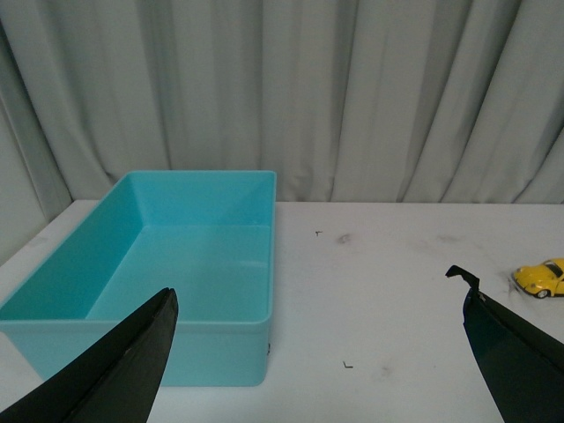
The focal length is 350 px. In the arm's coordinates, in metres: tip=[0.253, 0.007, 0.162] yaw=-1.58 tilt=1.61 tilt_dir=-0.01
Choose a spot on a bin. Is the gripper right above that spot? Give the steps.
Bin: at (220, 352)
Where the gripper would land: below the picture
Error right in the picture ≈ -0.060 m
Error up in the picture ≈ 0.146 m
Picture right, in the arm's axes = (cos(yaw), sin(yaw)) = (cos(-1.58), sin(-1.58)) = (-0.009, -1.000)
Picture up, in the arm's axes = (-sin(yaw), cos(yaw)) = (1.000, -0.009)
Move = error right × picture right + error up × picture up = -0.060 × (-0.009, -1.000) + 0.146 × (1.000, -0.009) = (0.147, 0.059) m
Target = tip + move = (0.253, 0.007) + (0.147, 0.059) = (0.400, 0.066) m
Distance to move = √(0.147² + 0.059²) = 0.158 m
Lined up (within 0.02 m)? 0.158 ≥ 0.02, so no
